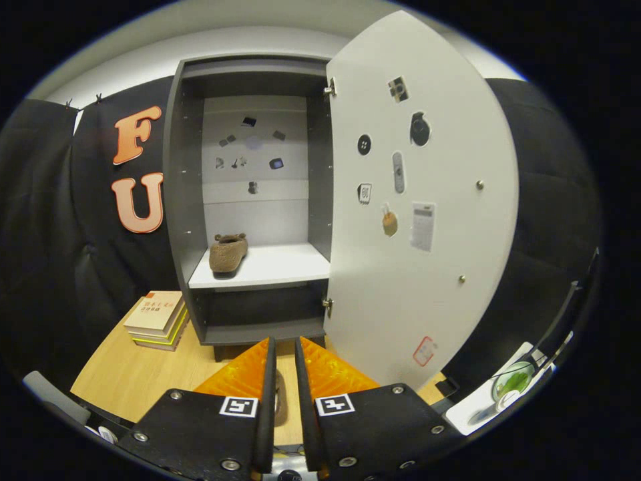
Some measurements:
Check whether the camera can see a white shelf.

Yes

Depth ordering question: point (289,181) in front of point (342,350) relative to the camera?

No

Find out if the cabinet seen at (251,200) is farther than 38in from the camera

No

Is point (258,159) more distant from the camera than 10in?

Yes

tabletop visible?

Yes

